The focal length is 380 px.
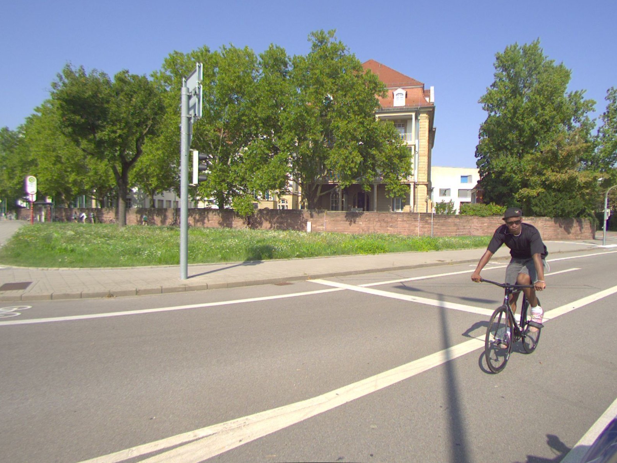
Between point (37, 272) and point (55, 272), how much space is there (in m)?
0.39

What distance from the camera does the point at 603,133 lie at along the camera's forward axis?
38667mm

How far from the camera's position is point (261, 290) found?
28.8ft

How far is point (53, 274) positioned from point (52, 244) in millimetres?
5754

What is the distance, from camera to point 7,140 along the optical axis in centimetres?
5524

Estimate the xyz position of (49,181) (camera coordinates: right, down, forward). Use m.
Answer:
(-31.28, -5.76, 47.26)

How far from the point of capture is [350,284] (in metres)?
9.73

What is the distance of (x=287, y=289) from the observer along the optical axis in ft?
29.5

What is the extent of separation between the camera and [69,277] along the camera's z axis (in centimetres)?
935

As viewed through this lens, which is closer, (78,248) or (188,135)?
(188,135)

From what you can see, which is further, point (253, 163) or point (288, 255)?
point (253, 163)

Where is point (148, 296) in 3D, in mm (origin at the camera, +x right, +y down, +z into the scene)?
(-3280, 1287, 7975)

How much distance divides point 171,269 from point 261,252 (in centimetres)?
352

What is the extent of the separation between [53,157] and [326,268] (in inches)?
1943

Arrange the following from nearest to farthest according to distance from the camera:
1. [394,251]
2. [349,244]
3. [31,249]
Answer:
[31,249] → [349,244] → [394,251]

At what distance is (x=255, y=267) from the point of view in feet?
38.6

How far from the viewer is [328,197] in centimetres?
5191

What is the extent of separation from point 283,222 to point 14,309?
3342 cm

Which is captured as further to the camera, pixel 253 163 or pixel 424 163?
pixel 424 163

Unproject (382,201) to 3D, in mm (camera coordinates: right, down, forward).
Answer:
(9700, -3780, 49403)

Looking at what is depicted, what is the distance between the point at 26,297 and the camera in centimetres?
771

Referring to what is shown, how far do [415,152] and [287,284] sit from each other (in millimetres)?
42316

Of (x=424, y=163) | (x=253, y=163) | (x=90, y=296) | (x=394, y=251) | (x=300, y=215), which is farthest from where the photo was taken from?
(x=424, y=163)
